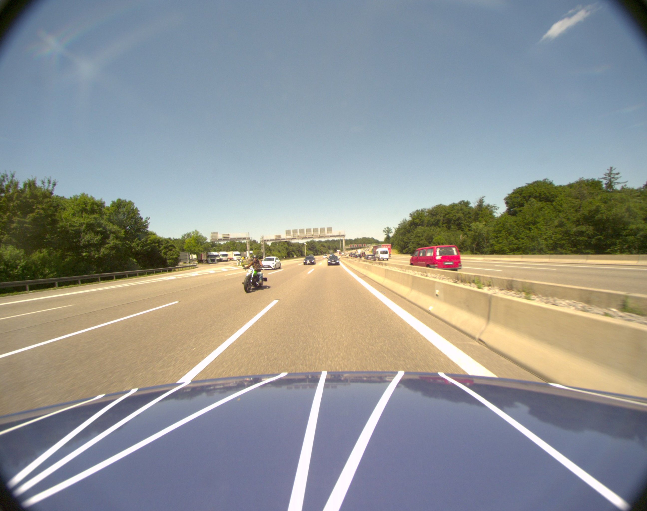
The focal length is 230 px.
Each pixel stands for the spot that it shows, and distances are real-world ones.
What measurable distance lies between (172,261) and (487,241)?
9270 cm

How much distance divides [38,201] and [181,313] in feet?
91.5

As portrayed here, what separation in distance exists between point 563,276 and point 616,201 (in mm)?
64788

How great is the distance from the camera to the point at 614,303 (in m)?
6.58

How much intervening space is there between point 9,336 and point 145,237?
3719 cm

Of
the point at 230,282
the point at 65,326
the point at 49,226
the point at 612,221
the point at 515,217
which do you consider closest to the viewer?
the point at 65,326

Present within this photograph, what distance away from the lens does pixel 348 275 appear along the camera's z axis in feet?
56.5

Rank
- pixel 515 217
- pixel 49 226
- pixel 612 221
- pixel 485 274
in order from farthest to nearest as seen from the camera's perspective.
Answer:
1. pixel 515 217
2. pixel 612 221
3. pixel 49 226
4. pixel 485 274

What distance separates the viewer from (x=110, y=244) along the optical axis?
27.7 m

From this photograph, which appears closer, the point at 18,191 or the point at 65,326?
the point at 65,326

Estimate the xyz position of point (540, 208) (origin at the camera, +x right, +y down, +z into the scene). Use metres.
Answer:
(60.45, -13.89, 63.81)

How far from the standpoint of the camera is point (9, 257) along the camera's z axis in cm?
1828

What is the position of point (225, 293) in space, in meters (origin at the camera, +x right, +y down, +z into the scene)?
(-4.53, 1.63, 10.41)

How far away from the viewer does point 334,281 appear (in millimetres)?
13999

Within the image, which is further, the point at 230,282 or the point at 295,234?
the point at 295,234

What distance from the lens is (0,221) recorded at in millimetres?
18623

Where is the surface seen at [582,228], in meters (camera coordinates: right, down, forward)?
(57.72, -6.57, 50.87)

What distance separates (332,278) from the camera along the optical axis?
52.1 ft

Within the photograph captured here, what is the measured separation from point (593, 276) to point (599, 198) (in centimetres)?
6335

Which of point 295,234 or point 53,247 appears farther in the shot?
point 295,234

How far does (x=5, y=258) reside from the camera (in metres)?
18.4

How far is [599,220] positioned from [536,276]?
60.8 metres

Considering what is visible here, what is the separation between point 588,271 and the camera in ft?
50.2
